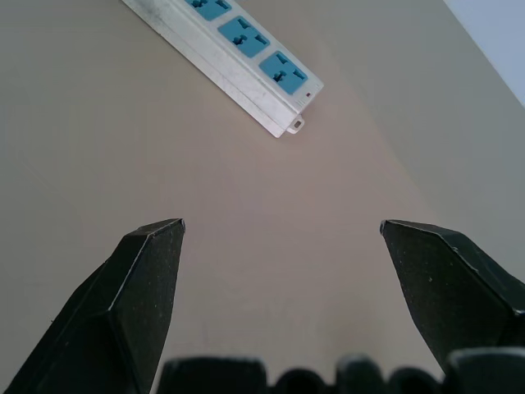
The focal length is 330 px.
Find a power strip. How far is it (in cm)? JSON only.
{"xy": [212, 32], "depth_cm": 25.0}
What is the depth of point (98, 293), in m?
0.061
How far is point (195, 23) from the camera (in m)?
0.249
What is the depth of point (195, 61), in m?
0.272
